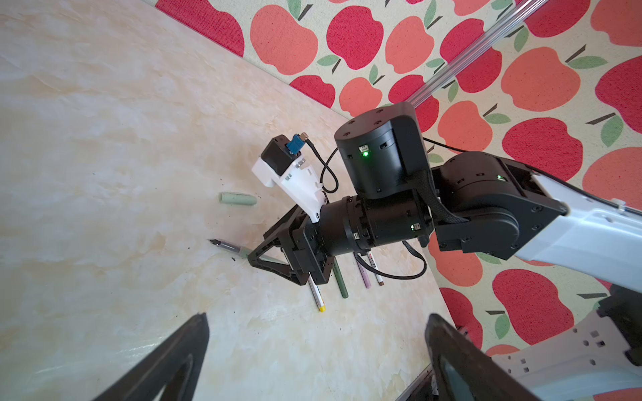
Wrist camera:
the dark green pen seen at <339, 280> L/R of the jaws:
Right.
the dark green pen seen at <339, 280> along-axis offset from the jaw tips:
245 mm.
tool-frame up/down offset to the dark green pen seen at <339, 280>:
230 mm down.
